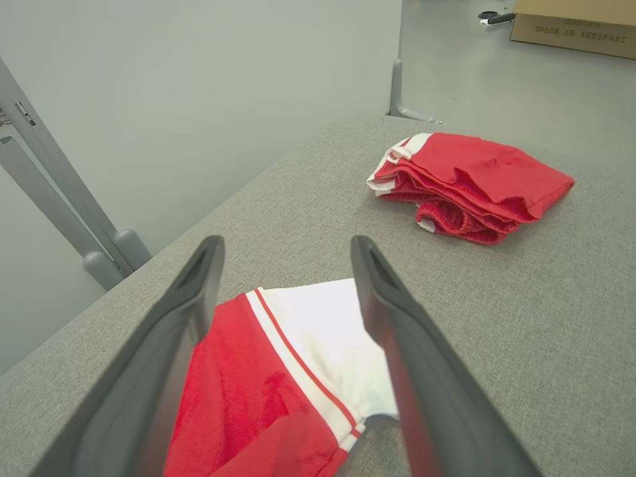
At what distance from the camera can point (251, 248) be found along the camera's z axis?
35.0cm

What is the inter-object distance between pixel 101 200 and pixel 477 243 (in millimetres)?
576

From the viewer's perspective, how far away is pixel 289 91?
0.816 metres

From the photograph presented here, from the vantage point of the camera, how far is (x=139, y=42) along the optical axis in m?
0.478

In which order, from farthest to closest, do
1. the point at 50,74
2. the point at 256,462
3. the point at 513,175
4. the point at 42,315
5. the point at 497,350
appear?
the point at 42,315
the point at 50,74
the point at 513,175
the point at 497,350
the point at 256,462

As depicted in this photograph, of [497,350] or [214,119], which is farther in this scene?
[214,119]

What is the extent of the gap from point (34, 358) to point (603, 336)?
0.497 metres

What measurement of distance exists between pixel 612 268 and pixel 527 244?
0.235ft

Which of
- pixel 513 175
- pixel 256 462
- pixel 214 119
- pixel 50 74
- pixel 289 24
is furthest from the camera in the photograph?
pixel 289 24

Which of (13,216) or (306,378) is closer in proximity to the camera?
(306,378)

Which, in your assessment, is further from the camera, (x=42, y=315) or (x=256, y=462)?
(x=42, y=315)

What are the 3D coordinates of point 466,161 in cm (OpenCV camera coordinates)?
(14.6, -7.7, 33.9)

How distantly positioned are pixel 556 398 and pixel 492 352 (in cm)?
4.6

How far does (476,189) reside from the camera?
315 millimetres

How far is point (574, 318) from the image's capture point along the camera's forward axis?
0.281m

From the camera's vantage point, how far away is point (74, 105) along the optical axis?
1.436ft

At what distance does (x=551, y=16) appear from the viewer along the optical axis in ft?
6.387

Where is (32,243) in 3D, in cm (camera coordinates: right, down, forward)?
(-45.7, 0.9, 45.7)

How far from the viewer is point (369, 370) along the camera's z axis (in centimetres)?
23.5

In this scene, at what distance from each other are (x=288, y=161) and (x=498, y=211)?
28.2cm

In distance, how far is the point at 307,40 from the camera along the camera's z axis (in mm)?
791

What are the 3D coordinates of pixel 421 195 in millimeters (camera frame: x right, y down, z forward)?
(105, -45, 348)

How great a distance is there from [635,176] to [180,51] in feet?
2.256
